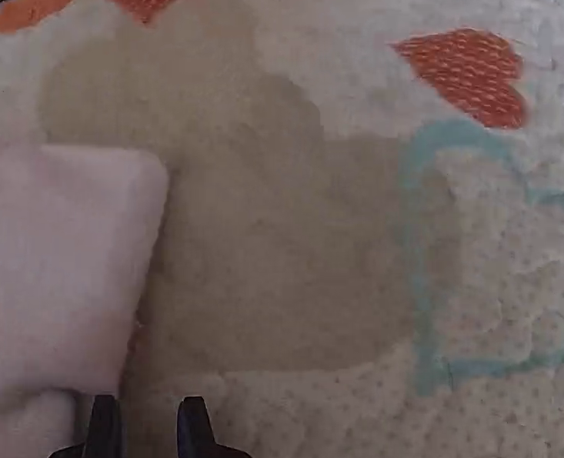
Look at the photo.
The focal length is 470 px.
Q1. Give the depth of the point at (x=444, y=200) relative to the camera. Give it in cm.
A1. 16

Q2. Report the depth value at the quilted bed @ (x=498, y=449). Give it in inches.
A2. 4

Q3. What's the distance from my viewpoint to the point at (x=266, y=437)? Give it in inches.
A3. 5

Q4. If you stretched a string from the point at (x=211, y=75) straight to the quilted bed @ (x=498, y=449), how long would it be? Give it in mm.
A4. 176

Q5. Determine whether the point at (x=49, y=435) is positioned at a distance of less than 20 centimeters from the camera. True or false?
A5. true

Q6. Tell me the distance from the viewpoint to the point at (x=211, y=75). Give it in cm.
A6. 20

